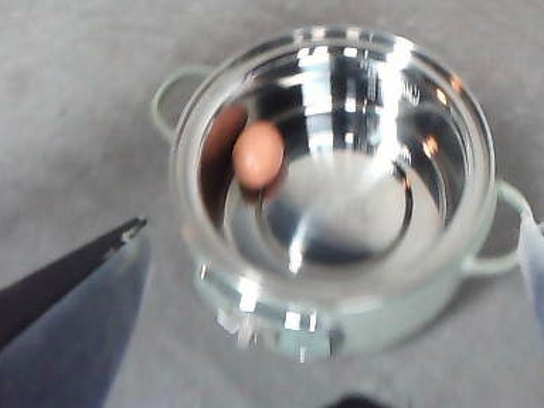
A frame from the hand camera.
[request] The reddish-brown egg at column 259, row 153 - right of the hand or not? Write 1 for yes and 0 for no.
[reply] 0
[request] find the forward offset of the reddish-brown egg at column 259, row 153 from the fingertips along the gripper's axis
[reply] 35.2 cm
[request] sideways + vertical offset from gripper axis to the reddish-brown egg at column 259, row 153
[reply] 7.1 cm to the left, 14.6 cm down
